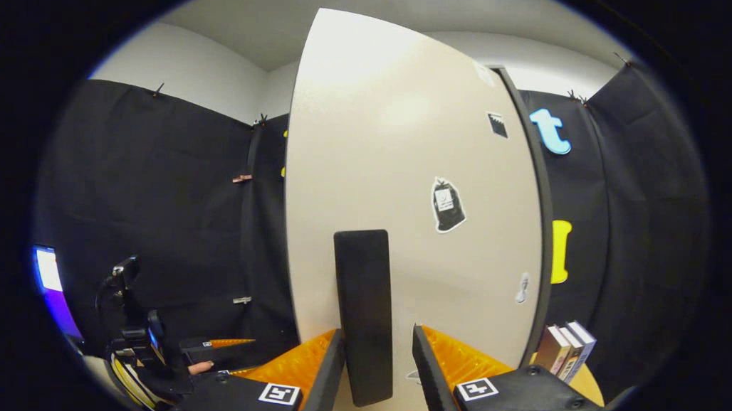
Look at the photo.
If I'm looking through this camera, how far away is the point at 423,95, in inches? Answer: 7.6in
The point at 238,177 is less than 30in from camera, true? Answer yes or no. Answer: no
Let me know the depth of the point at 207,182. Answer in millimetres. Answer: 914mm
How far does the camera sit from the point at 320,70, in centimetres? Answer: 15.4cm
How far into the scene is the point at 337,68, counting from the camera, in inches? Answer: 6.3in
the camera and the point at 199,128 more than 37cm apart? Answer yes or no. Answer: yes
